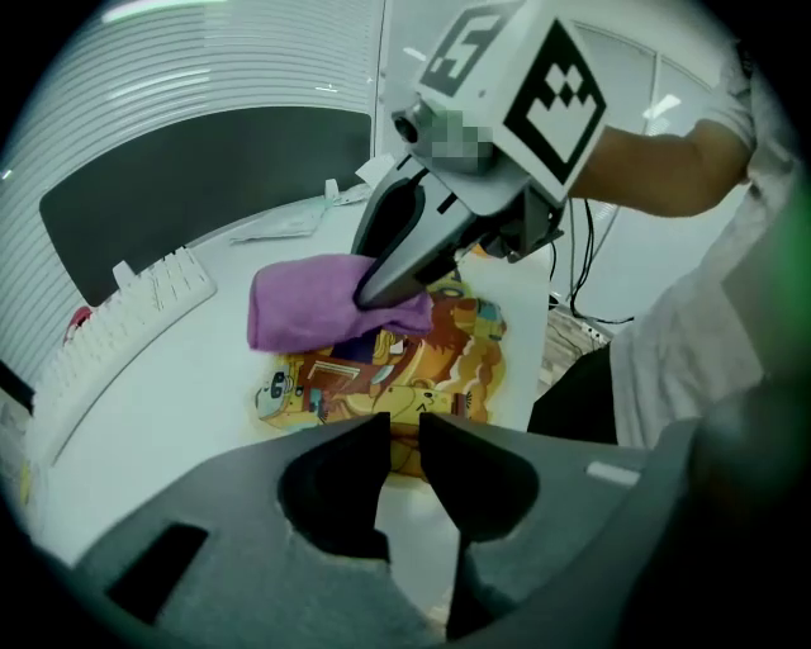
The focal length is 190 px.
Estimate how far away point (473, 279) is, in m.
0.235
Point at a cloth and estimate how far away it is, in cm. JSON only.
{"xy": [318, 303], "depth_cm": 13.0}
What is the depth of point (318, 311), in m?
0.130
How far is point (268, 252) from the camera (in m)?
0.248
